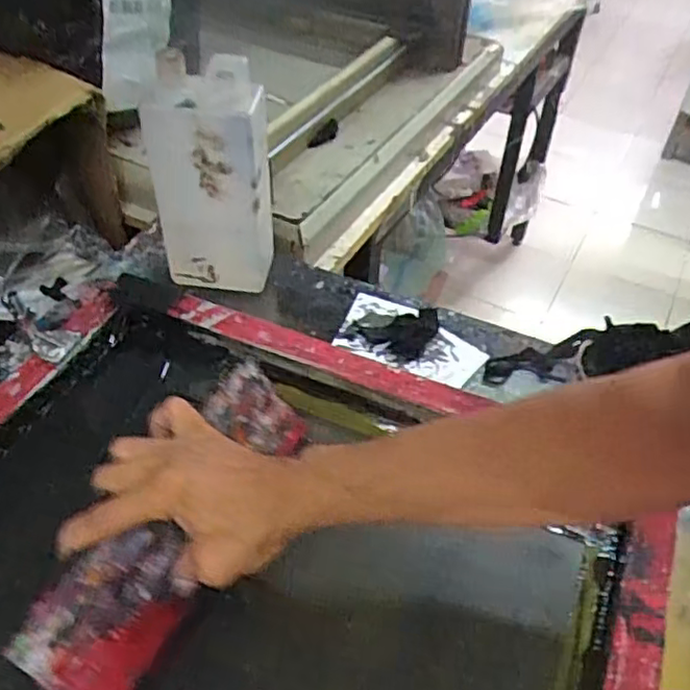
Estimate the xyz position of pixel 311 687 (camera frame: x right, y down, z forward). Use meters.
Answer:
(-0.021, 0.216, 0.419)

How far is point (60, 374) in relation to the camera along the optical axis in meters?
0.536

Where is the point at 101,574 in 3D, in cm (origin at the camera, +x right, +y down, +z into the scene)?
(-14.4, 13.6, 39.5)

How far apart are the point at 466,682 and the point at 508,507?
5.10 inches

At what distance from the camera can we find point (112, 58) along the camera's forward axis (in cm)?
75.1

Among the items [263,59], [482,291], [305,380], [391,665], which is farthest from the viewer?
[482,291]

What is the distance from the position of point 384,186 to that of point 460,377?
36.6 cm

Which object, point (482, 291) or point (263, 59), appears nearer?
point (263, 59)

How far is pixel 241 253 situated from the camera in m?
0.624

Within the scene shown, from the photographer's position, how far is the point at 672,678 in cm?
45.5

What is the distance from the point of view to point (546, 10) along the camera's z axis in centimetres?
128.7

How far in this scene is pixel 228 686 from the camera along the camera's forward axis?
41.2 centimetres

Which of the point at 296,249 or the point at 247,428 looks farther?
the point at 296,249

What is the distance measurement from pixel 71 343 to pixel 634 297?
1.680 metres

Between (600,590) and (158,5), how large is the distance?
2.421 ft

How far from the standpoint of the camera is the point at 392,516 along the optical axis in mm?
394

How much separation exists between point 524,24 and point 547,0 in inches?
2.21

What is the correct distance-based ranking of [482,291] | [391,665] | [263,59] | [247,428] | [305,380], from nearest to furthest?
1. [391,665]
2. [247,428]
3. [305,380]
4. [263,59]
5. [482,291]

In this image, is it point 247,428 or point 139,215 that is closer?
point 247,428

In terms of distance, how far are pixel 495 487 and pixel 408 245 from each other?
1.205m

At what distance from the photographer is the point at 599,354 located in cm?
57.3

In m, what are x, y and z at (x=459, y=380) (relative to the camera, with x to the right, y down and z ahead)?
(0.103, 0.032, 0.599)

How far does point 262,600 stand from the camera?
0.450 meters
